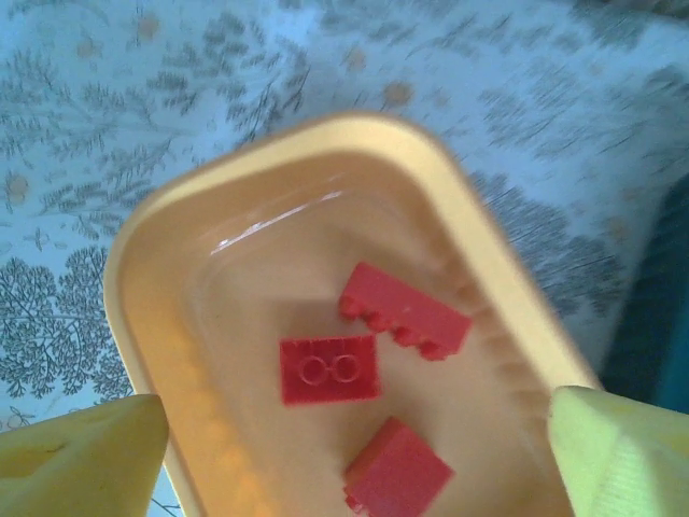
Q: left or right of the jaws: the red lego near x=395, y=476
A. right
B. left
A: A
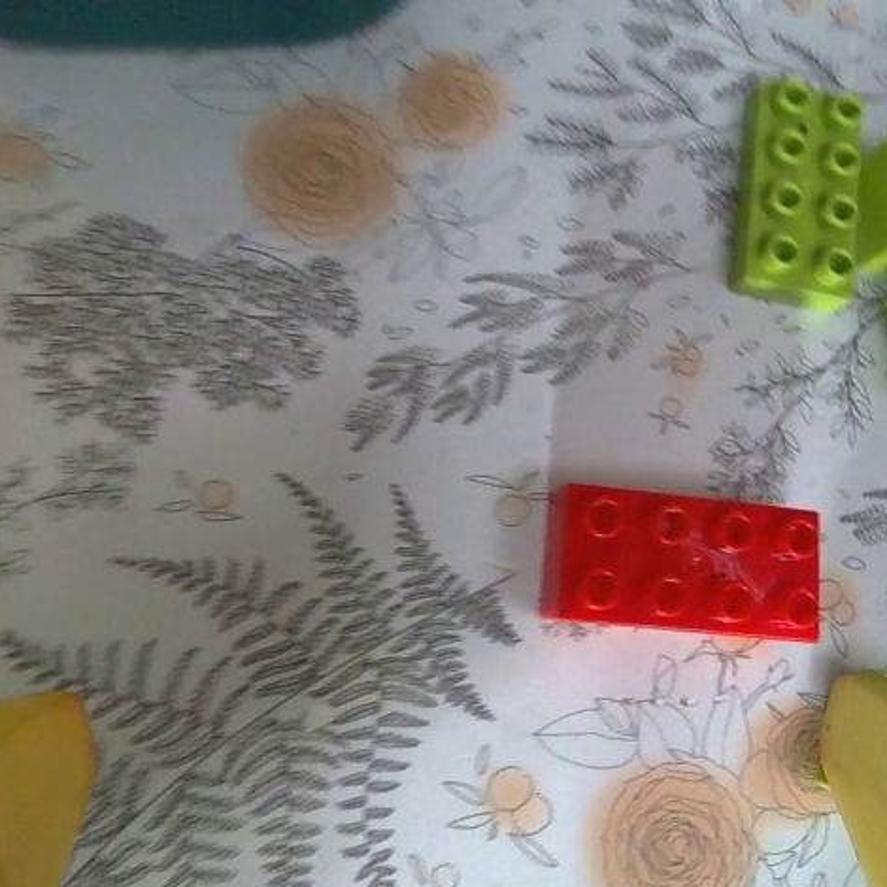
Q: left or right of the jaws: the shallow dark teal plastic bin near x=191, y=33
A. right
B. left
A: B
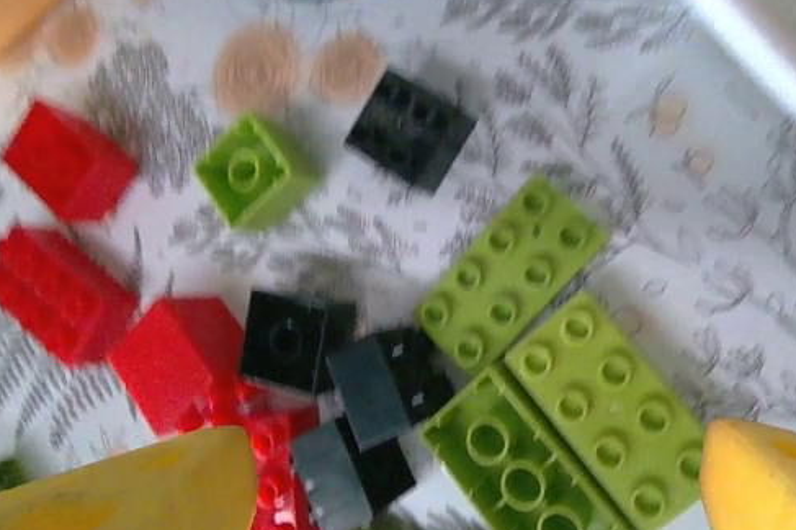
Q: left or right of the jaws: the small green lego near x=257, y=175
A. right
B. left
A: B
